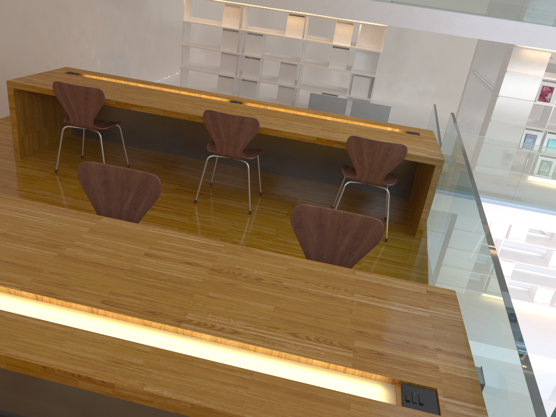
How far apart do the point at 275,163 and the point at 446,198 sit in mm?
1658

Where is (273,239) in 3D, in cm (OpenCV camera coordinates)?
(-3, 20, 315)

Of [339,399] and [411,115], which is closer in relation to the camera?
[339,399]

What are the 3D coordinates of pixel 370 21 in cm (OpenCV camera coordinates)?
(102, -207, 533)

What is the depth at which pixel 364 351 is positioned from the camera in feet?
4.50

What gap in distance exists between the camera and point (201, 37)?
1105 centimetres

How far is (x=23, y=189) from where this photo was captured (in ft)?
10.9

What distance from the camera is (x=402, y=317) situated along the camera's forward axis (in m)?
1.54

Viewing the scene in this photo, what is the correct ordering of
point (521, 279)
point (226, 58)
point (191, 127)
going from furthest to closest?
point (521, 279), point (226, 58), point (191, 127)

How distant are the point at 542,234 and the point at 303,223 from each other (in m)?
6.80

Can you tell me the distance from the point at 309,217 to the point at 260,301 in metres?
0.60

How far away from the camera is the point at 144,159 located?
13.5 ft

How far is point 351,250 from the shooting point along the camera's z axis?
2039 millimetres

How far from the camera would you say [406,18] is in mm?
5254

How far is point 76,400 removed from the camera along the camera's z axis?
1225 mm

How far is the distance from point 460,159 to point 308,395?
6.54ft

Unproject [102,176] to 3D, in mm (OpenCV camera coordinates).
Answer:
(-781, -144, 2141)

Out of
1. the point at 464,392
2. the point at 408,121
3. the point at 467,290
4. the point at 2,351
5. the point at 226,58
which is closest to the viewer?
the point at 2,351

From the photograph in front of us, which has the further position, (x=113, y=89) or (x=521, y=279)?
(x=521, y=279)

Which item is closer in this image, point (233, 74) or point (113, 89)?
point (113, 89)

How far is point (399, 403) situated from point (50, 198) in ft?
9.21

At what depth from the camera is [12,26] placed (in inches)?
214

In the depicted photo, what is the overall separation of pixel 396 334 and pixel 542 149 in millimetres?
5136
